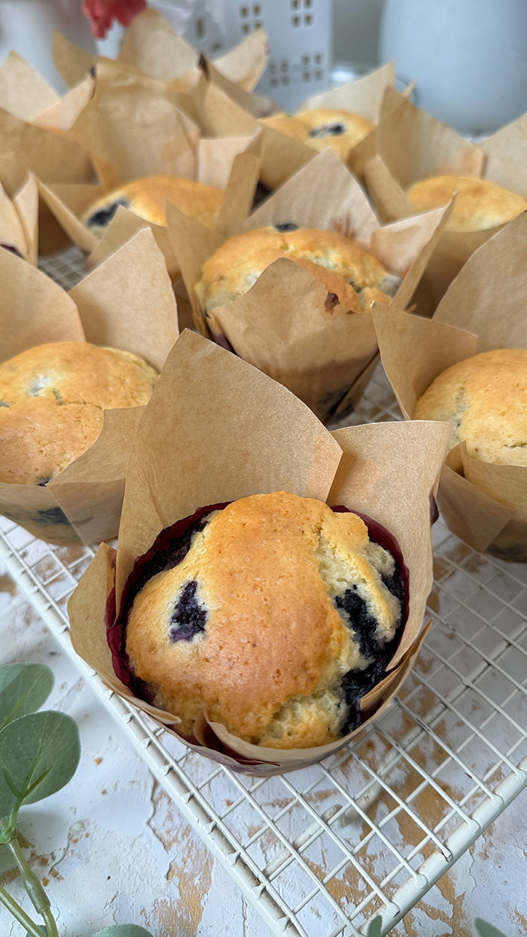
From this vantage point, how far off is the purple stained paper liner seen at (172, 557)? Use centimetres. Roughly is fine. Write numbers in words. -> Twenty-one centimetres
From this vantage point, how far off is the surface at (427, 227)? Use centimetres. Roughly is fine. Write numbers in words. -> Twenty-six centimetres
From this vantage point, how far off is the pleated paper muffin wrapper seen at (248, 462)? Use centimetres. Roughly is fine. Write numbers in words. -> Twenty-two centimetres
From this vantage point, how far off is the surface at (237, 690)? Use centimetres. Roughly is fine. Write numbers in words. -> Nineteen centimetres
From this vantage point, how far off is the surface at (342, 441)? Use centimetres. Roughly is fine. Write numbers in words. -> Twenty-one centimetres
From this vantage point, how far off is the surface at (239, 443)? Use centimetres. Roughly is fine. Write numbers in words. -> Twenty-two centimetres
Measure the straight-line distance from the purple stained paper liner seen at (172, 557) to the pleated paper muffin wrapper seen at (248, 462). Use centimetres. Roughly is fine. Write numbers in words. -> Three centimetres
